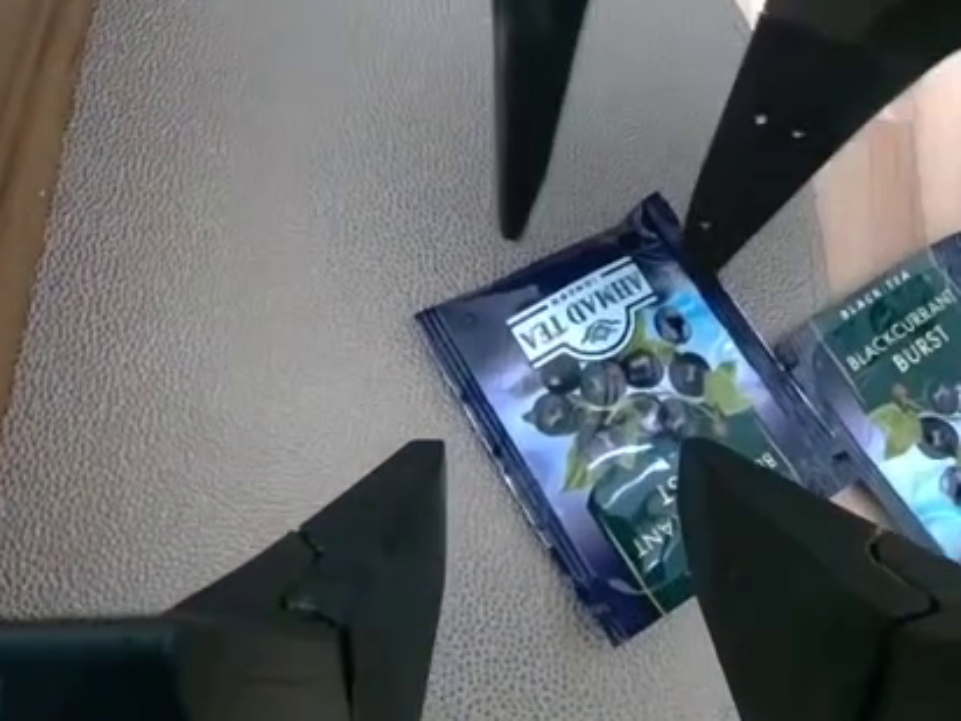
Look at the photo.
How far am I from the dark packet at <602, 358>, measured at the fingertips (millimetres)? 54 mm
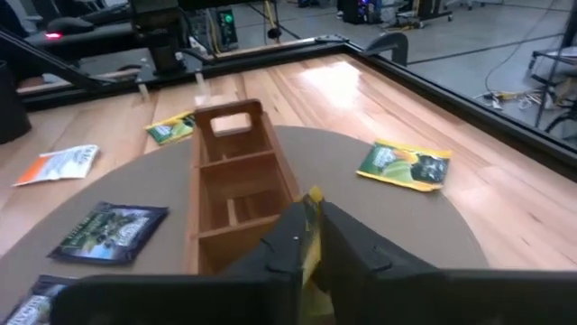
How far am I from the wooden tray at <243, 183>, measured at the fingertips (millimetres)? 157 mm
